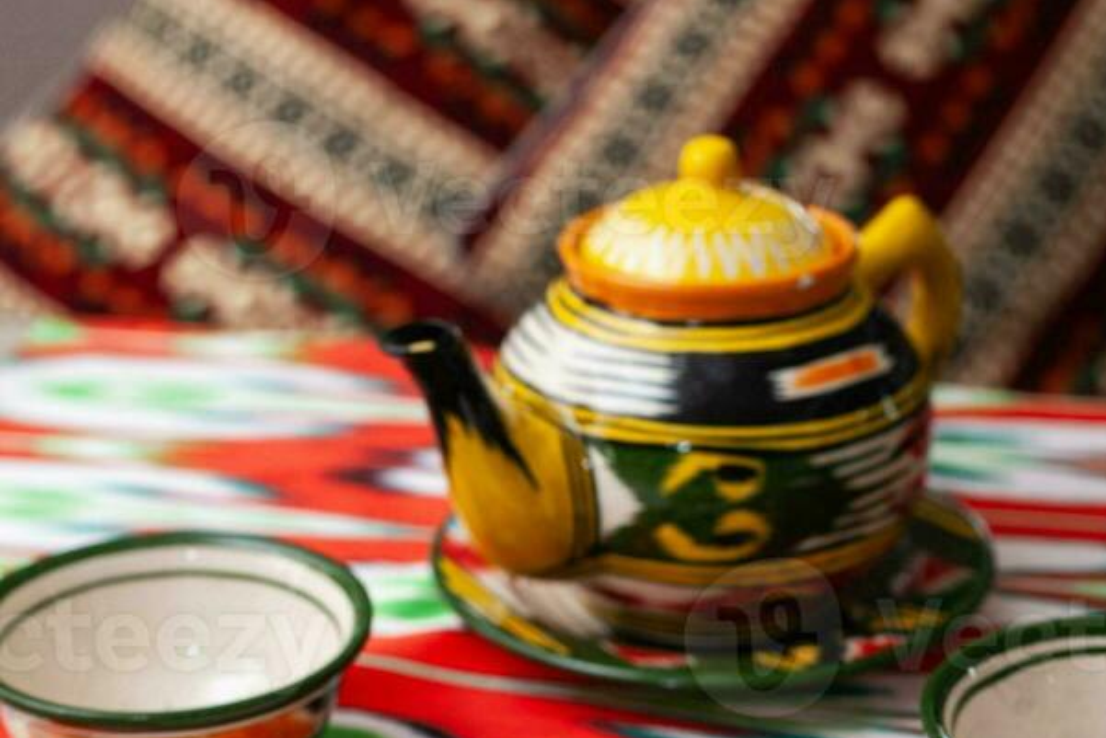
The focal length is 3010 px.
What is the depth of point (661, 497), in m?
0.925
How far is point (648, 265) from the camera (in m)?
0.932
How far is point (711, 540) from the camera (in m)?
0.932
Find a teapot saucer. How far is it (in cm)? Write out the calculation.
Pixel: (753, 659)
Edges: (472, 626), (985, 593)
Span in the image = sqrt((985 - 472)^2 + (626 - 593)^2) = 514 px
Actual span ≈ 16.7 cm
Depth = focal length * actual span / span in the image = 3010 * 16.7 / 514 = 97.8 cm
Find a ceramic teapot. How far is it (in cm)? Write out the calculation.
Pixel: (700, 396)
Edges: (457, 501), (959, 286)
Span in the image = sqrt((959 - 457)^2 + (501 - 286)^2) = 546 px
Actual span ≈ 16.9 cm
Depth = focal length * actual span / span in the image = 3010 * 16.9 / 546 = 93.2 cm
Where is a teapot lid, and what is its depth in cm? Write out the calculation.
Pixel: (707, 245)
Edges: (560, 245), (854, 245)
Span in the image = 854 - 560 = 294 px
Actual span ≈ 9.2 cm
Depth = focal length * actual span / span in the image = 3010 * 9.2 / 294 = 94.2 cm
